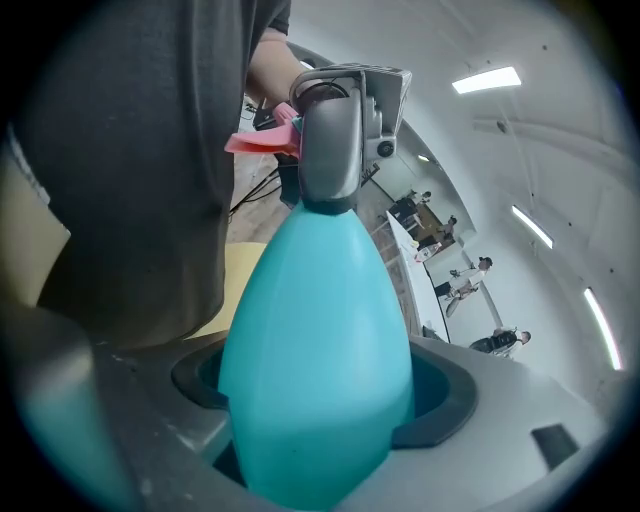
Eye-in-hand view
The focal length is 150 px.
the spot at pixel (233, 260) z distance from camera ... 17.7 inches
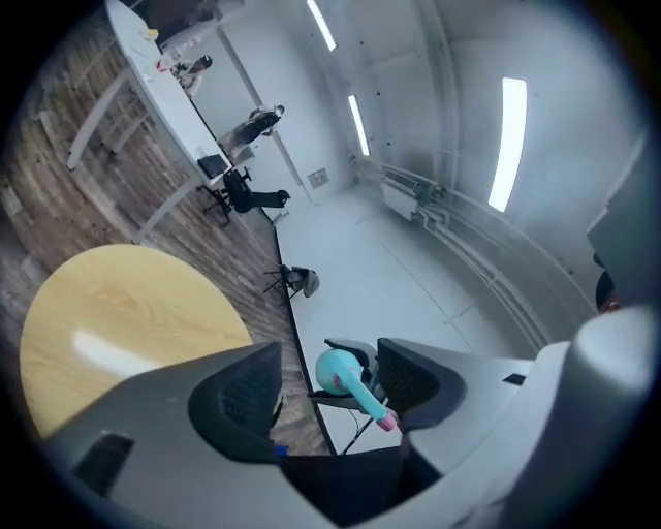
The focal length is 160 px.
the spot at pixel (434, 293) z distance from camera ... 92.5 inches
